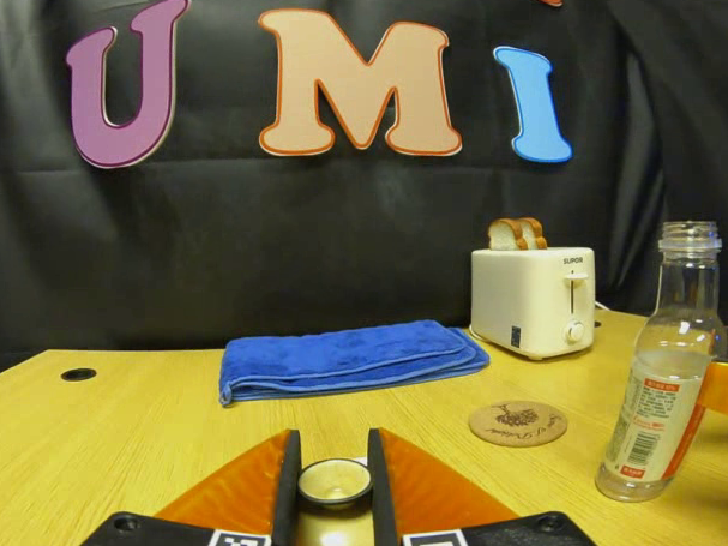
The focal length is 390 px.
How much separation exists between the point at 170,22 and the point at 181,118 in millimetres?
193

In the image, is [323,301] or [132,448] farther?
[323,301]

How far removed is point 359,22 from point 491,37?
290mm

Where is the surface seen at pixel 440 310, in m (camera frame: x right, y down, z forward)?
(0.137, 0.075, 0.669)

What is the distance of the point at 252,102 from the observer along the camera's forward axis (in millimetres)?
538

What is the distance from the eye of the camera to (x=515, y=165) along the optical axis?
0.674 metres

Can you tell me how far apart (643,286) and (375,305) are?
655mm

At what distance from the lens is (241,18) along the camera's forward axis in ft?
1.674

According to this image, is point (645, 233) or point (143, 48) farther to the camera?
point (645, 233)

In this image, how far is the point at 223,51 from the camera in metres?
0.511

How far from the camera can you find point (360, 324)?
637mm

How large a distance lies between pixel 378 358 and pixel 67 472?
39.1cm

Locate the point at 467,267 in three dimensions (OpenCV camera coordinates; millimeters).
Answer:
(185, -12, 670)

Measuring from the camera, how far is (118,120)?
477mm

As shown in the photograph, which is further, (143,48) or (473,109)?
(473,109)

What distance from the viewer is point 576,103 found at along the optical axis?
0.696 meters

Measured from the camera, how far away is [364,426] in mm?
333

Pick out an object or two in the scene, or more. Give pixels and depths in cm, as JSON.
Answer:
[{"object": "teacup lid", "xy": [335, 483], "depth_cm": 11.7}]
